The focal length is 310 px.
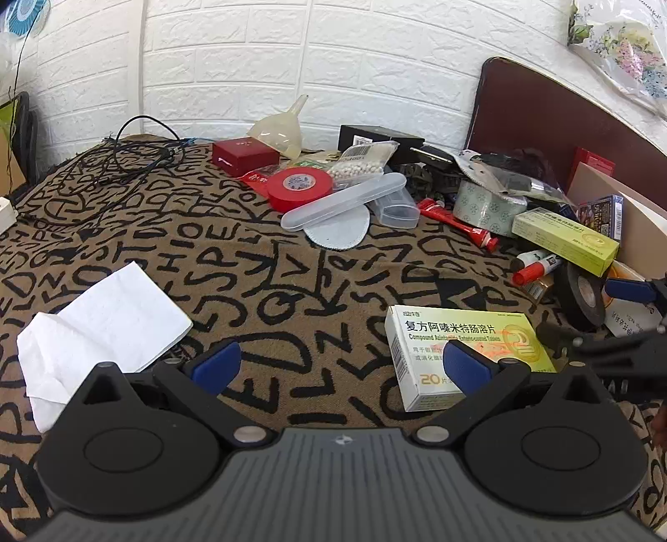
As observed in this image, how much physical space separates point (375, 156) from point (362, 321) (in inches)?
7.76

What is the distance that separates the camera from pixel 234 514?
38mm

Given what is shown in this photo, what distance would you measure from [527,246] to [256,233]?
0.858ft

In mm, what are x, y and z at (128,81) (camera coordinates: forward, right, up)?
(384, -387, 341)

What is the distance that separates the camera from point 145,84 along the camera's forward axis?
0.396 metres

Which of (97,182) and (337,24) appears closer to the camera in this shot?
(97,182)

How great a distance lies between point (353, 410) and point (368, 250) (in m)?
0.138

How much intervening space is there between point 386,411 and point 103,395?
5.17 inches

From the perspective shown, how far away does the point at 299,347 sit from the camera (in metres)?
0.177

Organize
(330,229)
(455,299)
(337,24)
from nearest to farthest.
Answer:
(455,299) < (330,229) < (337,24)

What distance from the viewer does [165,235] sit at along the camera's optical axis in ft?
0.779

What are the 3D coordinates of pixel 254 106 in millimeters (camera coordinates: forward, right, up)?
(442, -145, 268)

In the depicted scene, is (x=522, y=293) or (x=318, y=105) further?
(x=318, y=105)

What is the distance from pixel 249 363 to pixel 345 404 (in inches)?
2.27

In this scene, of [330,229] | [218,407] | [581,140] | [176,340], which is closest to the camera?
[218,407]

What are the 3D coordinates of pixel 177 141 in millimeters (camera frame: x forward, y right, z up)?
(425, -269, 210)

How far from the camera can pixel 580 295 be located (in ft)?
0.677

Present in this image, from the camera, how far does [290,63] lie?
1.317 ft

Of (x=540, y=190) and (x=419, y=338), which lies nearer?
(x=419, y=338)

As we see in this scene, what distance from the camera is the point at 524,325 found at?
18.8 cm

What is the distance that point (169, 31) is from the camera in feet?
1.119

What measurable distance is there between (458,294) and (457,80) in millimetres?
384

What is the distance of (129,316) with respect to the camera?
0.164 metres
